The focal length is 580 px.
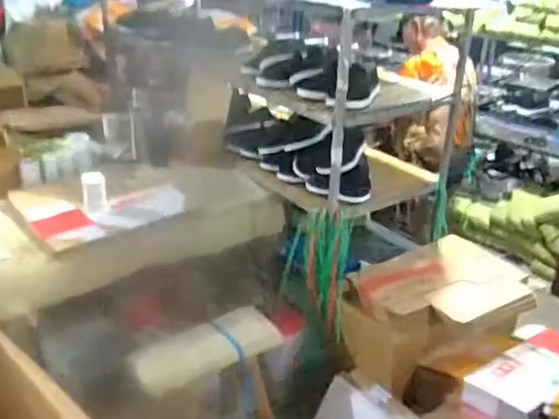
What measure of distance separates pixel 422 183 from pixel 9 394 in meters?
1.470

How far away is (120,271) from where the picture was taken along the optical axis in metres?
1.987

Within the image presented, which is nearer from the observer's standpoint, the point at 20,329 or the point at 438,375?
the point at 20,329

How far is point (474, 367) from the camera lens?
1.675 m

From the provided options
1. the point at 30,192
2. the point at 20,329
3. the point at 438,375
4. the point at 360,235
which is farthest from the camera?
the point at 360,235

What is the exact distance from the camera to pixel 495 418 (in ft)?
5.106

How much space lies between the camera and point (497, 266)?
6.458 ft

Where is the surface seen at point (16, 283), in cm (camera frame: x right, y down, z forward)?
(-66.3, 18.6, 146.0)

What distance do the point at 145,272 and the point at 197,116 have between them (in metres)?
0.663

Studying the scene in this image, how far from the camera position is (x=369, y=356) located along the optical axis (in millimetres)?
1694

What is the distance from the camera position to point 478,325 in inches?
67.74

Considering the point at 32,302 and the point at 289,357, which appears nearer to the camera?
the point at 32,302

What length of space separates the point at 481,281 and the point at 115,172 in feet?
4.423

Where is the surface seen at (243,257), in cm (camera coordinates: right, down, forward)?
(-13.2, 17.9, 215.0)

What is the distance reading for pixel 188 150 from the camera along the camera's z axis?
2301mm

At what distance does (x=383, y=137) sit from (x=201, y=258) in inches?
47.91

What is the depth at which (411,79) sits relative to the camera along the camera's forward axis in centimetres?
261.1

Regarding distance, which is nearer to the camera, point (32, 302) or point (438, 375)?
point (32, 302)

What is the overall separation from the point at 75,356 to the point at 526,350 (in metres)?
1.761

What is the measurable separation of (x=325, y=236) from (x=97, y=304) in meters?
1.244

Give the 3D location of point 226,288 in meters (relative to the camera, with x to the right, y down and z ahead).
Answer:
(-0.198, 0.295, 2.159)

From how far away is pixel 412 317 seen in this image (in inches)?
66.06

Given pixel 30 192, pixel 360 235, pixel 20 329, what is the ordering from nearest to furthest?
pixel 20 329 < pixel 30 192 < pixel 360 235
